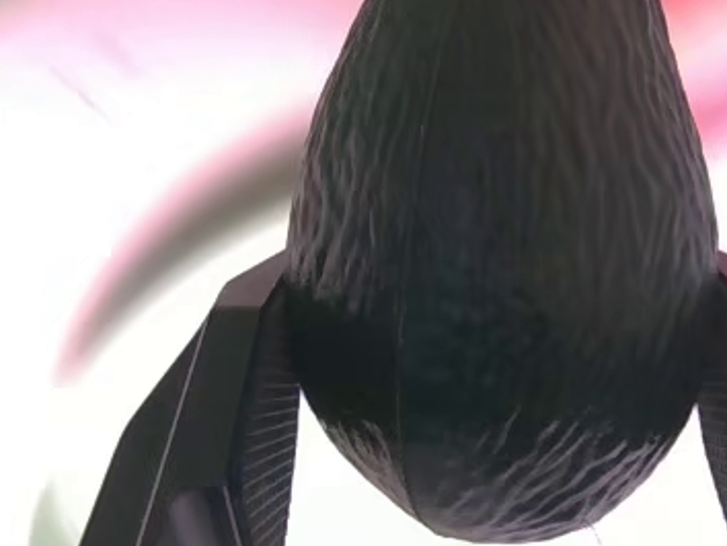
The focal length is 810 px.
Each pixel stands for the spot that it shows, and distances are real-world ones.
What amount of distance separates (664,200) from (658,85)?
0.62 inches

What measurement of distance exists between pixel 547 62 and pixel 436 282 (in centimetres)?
3.1

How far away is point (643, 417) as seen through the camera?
4.44 inches

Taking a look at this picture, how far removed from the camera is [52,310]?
0.21 meters

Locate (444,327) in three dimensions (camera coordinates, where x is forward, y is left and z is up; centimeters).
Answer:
(10.5, -1.1, -0.7)

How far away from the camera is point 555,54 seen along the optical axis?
3.86 inches

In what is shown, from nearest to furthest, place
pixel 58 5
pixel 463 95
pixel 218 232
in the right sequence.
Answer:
1. pixel 463 95
2. pixel 58 5
3. pixel 218 232

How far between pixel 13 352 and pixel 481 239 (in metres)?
0.15

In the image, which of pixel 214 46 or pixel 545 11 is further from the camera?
pixel 214 46

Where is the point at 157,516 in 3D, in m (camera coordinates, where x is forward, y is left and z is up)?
(0.089, 0.022, -0.026)

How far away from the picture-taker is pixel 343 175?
10.8cm

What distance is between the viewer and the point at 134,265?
0.21m

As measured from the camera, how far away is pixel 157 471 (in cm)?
9.4

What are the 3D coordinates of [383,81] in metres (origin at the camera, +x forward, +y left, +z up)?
(0.103, -0.003, 0.025)

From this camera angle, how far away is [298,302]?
0.392ft

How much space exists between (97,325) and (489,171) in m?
0.15

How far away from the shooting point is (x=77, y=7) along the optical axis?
0.17 metres

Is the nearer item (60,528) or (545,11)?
(545,11)

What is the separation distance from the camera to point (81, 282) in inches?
8.23

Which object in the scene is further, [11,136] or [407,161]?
[11,136]

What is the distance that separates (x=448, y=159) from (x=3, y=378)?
16.1 centimetres

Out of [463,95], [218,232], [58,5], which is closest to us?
[463,95]

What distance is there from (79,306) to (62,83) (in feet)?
0.20
